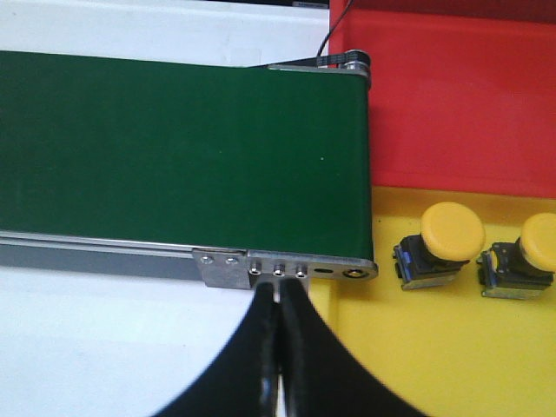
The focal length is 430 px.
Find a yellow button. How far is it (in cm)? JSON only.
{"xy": [453, 230], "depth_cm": 25.8}
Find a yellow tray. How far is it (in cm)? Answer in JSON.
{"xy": [460, 352], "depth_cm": 29.7}
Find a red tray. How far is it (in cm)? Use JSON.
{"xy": [462, 113], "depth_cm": 39.9}
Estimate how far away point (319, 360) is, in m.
0.075
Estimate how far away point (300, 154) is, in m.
0.295
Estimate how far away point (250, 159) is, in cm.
29.2
